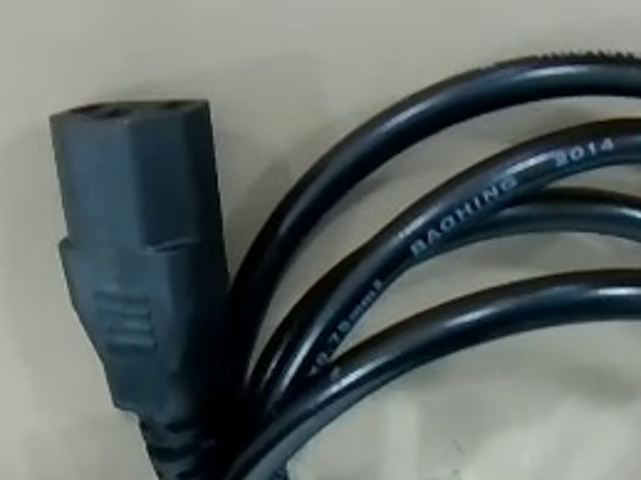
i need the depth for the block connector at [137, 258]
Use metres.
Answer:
0.120m
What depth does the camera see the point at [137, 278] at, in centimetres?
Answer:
12.1cm
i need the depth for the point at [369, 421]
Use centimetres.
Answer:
15.8cm
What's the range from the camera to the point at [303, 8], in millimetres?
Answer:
131mm
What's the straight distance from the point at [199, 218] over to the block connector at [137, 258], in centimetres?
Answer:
1.0cm
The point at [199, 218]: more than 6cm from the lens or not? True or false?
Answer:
true
